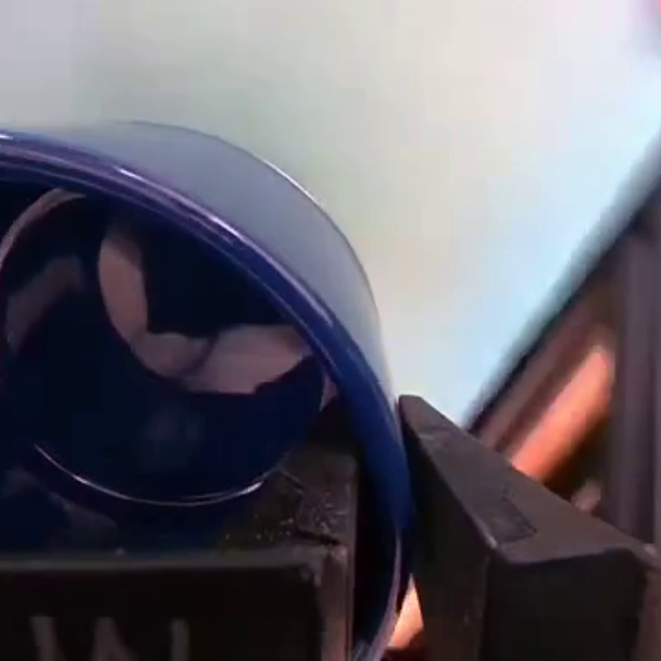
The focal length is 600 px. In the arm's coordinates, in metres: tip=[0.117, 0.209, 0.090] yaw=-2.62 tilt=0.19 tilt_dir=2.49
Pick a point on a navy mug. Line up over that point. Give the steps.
Navy mug: at (28, 287)
Spot straight below the gripper: (347, 245)
Error right in the image: about -0.078 m
Error up in the image: about 0.011 m (as if seen from straight overhead; perspective puts the point's pixel below the landing spot)
Image right, in the arm's axes = (cos(yaw), sin(yaw)) = (cos(-2.62), sin(-2.62)) = (-0.867, -0.498)
Image up, in the arm's axes = (-sin(yaw), cos(yaw)) = (0.498, -0.867)
Move = error right * image right + error up * image up = -0.078 * (-0.867, -0.498) + 0.011 * (0.498, -0.867) = (0.073, 0.029) m
New position = tip + move = (0.117, 0.209) + (0.073, 0.029) = (0.190, 0.238) m
Length of the move = sqrt(0.073^2 + 0.029^2) = 0.079 m
Already lined up (within 0.02 m)? 0.079 >= 0.02, so no
